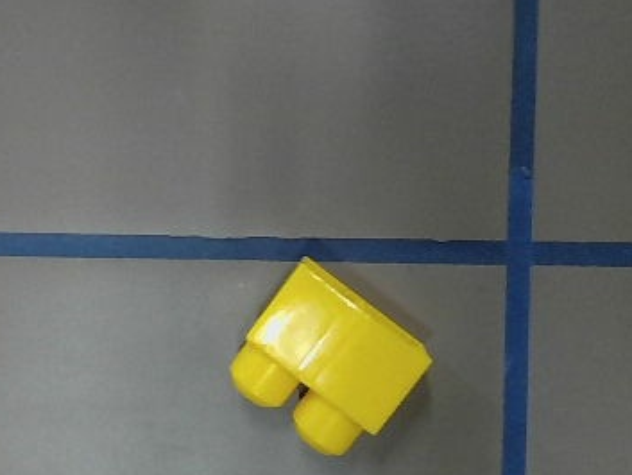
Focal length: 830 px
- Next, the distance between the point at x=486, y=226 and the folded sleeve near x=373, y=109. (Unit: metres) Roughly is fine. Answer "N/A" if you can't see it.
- N/A
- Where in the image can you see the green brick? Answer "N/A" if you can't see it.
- N/A
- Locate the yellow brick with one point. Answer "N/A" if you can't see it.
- x=332, y=361
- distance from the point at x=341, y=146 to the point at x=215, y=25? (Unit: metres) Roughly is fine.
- 0.07 metres.
